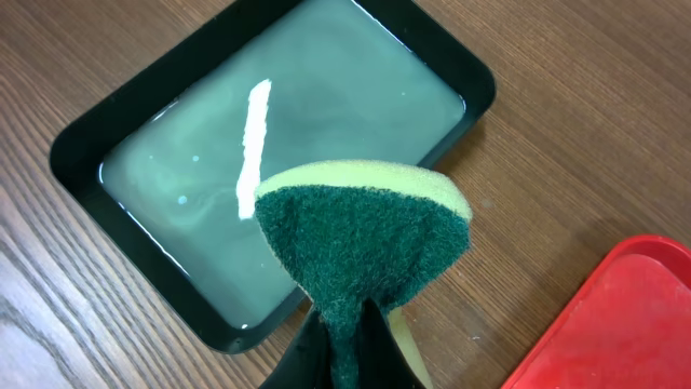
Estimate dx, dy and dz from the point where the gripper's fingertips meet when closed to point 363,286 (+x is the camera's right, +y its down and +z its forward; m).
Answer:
(0.005, -0.012, -0.010)

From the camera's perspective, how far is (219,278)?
0.248 meters

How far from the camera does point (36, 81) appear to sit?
10.81 inches

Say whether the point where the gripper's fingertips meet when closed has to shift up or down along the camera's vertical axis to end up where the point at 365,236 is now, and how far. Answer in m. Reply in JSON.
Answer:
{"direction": "up", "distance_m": 0.024}

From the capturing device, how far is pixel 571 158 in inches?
11.55

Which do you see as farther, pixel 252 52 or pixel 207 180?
pixel 252 52

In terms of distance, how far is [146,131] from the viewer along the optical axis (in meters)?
0.266

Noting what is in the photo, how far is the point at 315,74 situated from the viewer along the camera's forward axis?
289mm

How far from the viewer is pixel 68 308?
0.789ft

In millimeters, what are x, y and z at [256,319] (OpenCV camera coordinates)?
(-63, 86, 244)

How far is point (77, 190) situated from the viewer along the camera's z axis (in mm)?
225

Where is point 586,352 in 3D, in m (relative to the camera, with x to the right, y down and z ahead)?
(0.179, 0.117, 0.258)

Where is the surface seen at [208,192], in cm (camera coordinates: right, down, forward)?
(-10.2, -0.2, 26.0)

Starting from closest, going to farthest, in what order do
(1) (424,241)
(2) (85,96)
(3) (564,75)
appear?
1. (1) (424,241)
2. (2) (85,96)
3. (3) (564,75)

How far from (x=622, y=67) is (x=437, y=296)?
0.273 m

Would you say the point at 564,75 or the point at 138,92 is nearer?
the point at 138,92

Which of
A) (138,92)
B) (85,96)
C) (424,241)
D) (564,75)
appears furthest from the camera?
(564,75)

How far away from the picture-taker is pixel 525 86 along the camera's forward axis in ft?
1.001

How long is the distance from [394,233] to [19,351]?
29.0 cm

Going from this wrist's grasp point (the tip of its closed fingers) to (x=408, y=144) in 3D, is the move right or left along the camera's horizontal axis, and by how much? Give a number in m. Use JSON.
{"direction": "right", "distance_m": 0.051}

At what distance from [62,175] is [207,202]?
9.0 cm

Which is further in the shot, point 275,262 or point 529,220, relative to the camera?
point 529,220

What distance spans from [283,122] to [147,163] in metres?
0.106

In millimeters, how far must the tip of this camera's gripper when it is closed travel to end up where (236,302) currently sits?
173

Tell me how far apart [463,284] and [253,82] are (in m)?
0.228

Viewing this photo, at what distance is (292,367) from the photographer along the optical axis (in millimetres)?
61

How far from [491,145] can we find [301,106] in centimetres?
16.0
